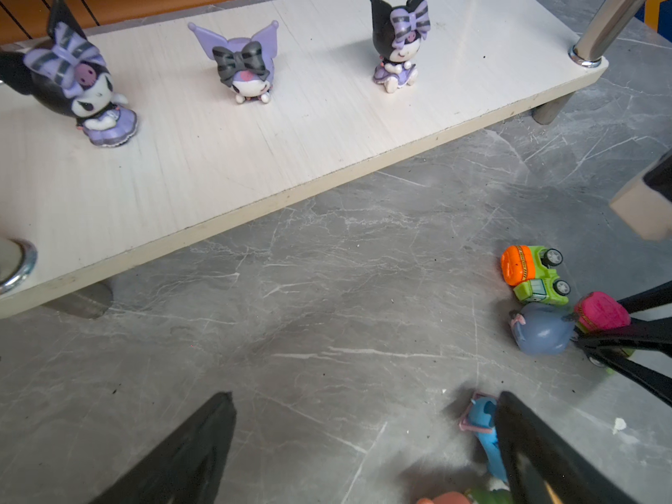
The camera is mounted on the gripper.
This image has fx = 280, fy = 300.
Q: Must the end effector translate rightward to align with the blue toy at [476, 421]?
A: yes
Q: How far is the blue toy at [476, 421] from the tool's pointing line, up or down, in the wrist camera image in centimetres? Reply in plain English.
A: Looks like 8.2 cm down.
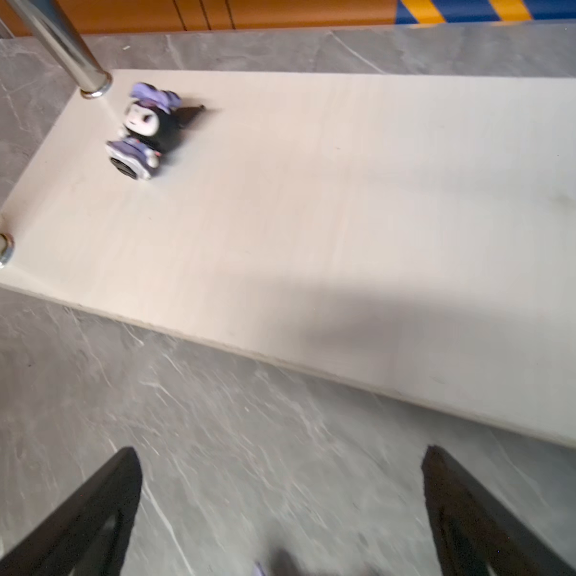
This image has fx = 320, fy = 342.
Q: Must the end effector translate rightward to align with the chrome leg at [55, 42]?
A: no
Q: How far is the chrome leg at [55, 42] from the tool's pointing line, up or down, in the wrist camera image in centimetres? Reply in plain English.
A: Looks like 12.7 cm up.
